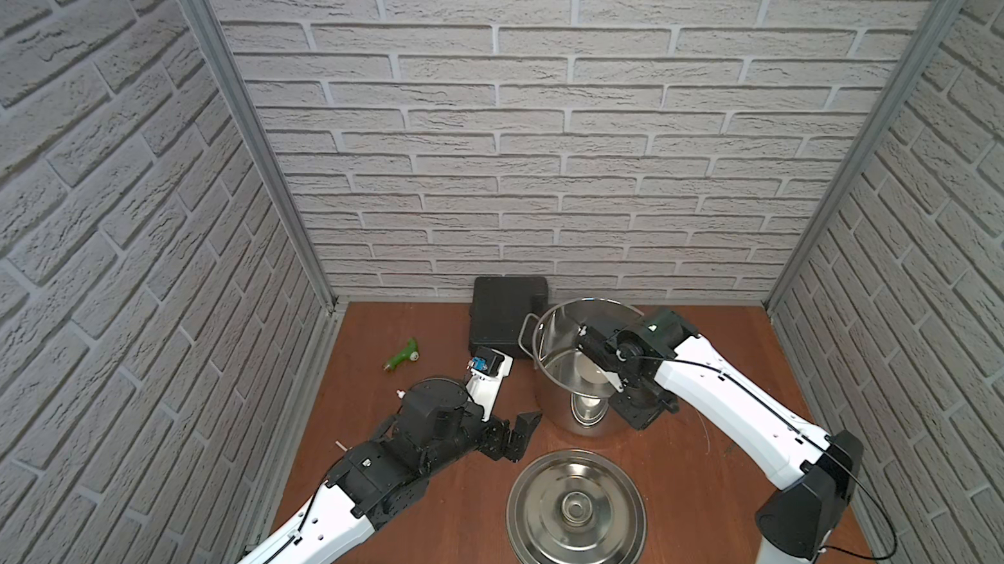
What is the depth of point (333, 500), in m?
0.478
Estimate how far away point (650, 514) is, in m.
0.883
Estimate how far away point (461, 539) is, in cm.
85.2
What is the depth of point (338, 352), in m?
1.132
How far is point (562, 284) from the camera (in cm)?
122.5
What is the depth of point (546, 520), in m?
0.863
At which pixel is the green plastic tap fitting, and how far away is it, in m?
(409, 351), 1.097 m
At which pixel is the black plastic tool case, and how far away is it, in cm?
(500, 304), 116.0 cm
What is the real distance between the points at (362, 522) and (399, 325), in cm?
76.2
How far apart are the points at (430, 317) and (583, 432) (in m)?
0.497
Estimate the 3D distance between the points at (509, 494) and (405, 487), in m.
0.427
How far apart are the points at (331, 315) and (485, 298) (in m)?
0.419
